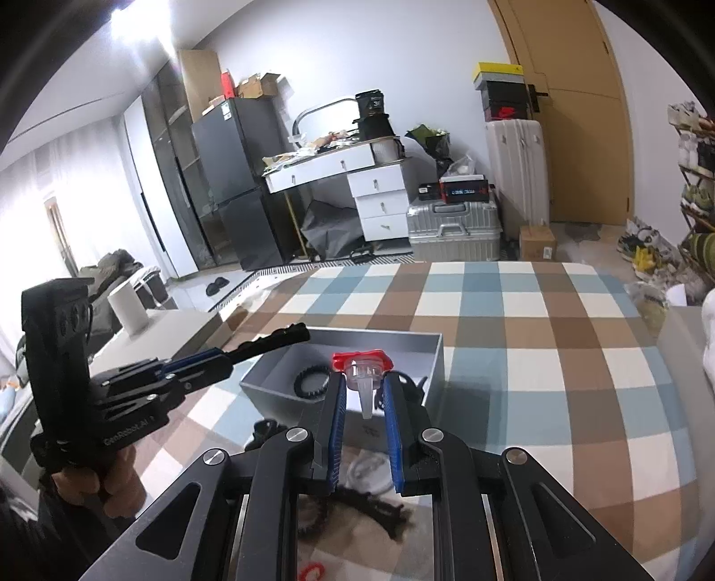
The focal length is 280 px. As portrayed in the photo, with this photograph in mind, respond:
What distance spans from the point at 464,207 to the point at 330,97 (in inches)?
55.03

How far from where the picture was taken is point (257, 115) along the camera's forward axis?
161.3 centimetres

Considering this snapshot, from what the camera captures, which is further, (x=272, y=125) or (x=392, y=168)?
(x=272, y=125)

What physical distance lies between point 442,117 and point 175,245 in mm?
2869

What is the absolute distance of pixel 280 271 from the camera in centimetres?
201.2

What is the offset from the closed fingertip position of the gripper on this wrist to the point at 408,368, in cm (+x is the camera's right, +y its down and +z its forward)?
(4.3, 2.5, 14.9)

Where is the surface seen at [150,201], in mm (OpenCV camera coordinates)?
(-2388, -1201, 2175)

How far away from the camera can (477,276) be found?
43.6cm

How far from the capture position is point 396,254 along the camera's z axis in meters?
1.69

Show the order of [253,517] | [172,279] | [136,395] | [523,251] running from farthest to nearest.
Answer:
[172,279] > [523,251] > [136,395] > [253,517]

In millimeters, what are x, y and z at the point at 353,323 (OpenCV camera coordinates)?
(-18, 20, 409)

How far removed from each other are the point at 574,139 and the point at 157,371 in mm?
2278

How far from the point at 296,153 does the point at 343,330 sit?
176.1cm

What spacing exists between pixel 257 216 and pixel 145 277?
0.94m

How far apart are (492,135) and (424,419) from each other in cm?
157.6

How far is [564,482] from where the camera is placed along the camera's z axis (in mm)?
144

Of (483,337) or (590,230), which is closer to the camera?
(483,337)

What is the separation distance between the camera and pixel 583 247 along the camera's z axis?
123.5 centimetres

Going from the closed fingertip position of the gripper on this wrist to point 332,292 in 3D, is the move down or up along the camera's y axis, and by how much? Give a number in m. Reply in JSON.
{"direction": "up", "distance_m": 0.069}

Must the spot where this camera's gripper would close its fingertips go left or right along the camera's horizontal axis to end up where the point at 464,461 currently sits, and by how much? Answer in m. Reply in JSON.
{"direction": "right", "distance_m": 0.025}

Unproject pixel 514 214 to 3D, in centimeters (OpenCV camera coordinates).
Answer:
(81.4, -52.2, 128.5)

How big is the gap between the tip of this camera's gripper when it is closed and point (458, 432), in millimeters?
144

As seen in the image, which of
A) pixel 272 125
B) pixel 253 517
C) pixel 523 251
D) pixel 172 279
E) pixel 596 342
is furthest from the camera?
pixel 172 279

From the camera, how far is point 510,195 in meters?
1.24

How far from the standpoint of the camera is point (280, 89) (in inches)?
65.16

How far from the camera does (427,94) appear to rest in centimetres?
140.2

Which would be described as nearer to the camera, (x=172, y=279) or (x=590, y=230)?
(x=590, y=230)
